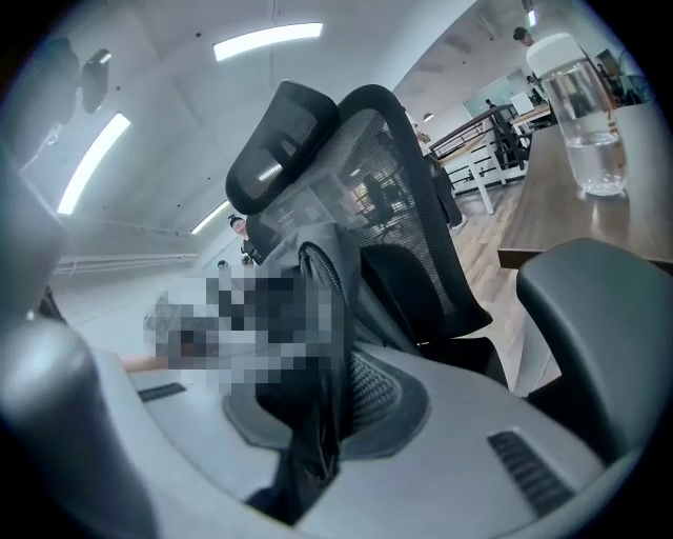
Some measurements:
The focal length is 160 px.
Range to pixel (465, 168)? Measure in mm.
The camera is 1942 mm from pixel (465, 168).
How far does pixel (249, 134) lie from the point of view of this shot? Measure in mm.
2825 mm or so.
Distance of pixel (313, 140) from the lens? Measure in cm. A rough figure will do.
Looks like 27 cm.
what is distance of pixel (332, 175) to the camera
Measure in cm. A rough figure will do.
Roughly 29 cm from the viewpoint.
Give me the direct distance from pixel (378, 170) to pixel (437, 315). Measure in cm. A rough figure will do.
Estimated: 29 cm.
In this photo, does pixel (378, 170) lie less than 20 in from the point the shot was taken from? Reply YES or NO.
YES
